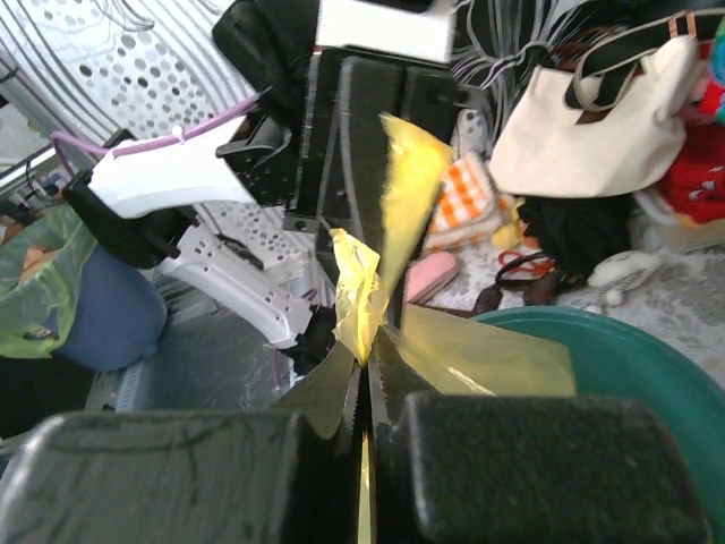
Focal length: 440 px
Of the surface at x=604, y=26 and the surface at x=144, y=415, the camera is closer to the surface at x=144, y=415.
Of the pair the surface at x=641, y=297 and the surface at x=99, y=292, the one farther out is the surface at x=99, y=292.
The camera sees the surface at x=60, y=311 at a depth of 74.1 cm.
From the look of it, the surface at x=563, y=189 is 65.4 cm from the camera.
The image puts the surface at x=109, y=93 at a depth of 66.3 cm.
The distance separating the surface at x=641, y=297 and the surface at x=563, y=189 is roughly 18.8 cm.
